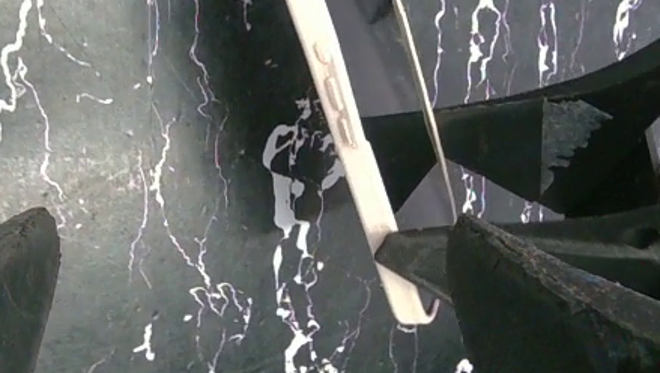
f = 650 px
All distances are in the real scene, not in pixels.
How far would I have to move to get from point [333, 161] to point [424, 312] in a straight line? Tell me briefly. The 3D distance between point [333, 161] and point [424, 312] comes to 88 mm.
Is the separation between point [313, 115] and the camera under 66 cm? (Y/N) Y.
